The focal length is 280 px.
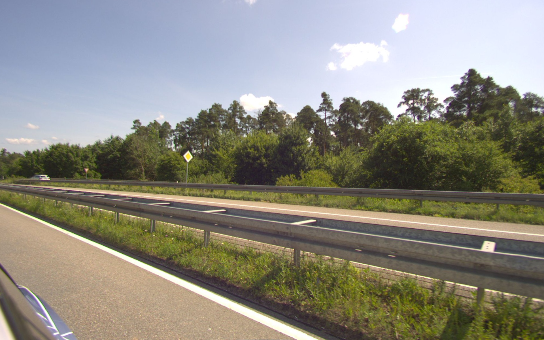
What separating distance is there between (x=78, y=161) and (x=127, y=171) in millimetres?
9898

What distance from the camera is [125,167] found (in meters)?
64.2

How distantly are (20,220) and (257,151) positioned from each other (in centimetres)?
2899

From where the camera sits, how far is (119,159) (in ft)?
216

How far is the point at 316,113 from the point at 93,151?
5280 cm

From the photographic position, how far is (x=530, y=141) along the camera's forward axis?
30638 millimetres

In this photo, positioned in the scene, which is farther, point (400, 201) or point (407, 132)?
point (407, 132)

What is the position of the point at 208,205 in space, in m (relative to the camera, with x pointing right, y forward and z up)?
(-2.62, 12.52, -1.57)

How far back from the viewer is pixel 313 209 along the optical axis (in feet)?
34.3

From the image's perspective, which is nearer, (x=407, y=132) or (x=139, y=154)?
(x=407, y=132)

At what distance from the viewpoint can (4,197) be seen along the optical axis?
656 inches

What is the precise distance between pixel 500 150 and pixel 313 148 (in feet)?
60.0

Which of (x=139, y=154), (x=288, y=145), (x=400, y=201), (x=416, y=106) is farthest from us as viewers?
(x=139, y=154)

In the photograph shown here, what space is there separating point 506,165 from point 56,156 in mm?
74995

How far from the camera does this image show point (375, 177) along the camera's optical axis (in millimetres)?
28849

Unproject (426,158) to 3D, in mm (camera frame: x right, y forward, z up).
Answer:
(15075, 26812, 952)

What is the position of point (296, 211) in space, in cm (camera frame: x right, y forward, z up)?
(104, 1007, -147)

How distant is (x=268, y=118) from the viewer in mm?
61281

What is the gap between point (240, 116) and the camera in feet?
236

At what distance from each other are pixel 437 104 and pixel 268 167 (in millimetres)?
41807

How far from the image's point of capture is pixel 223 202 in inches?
534

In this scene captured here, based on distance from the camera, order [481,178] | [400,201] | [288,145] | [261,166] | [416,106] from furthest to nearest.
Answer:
[416,106], [261,166], [288,145], [481,178], [400,201]

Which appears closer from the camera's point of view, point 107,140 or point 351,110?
point 351,110
